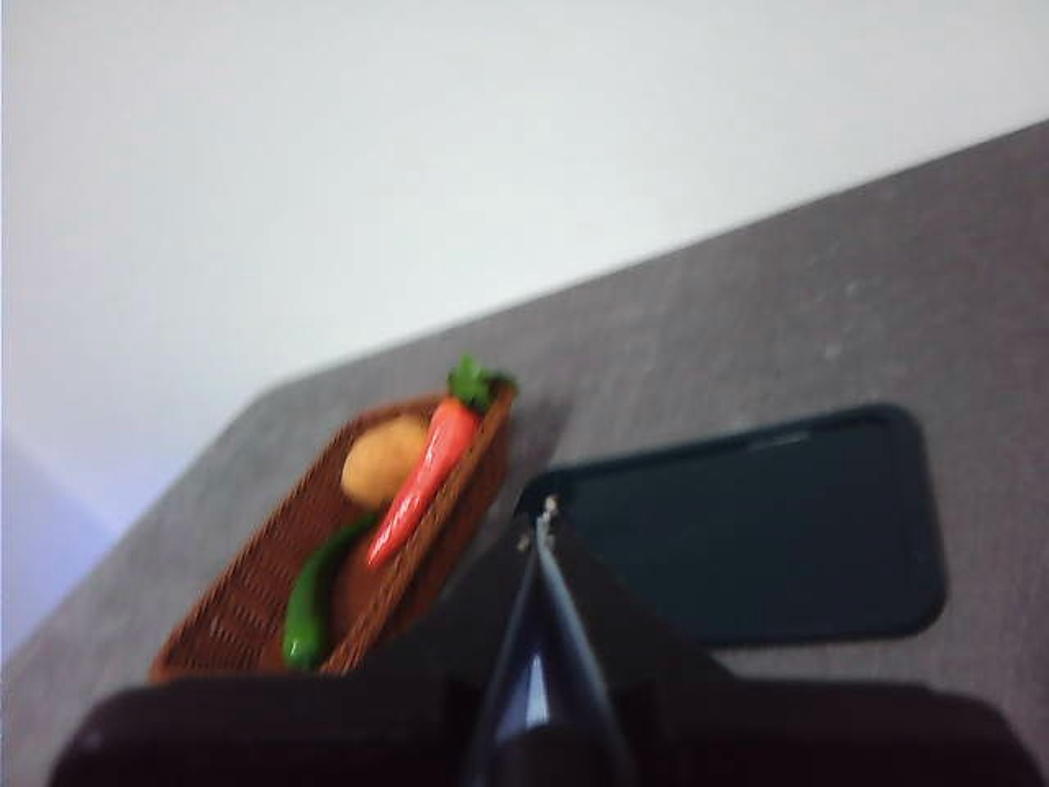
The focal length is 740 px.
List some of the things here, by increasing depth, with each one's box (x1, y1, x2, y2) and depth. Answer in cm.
1. green chili pepper: [282, 513, 377, 671]; 48.0 cm
2. brown wicker basket: [149, 385, 515, 682]; 54.6 cm
3. red chili pepper: [367, 356, 506, 567]; 56.3 cm
4. brown potato: [341, 415, 428, 510]; 58.9 cm

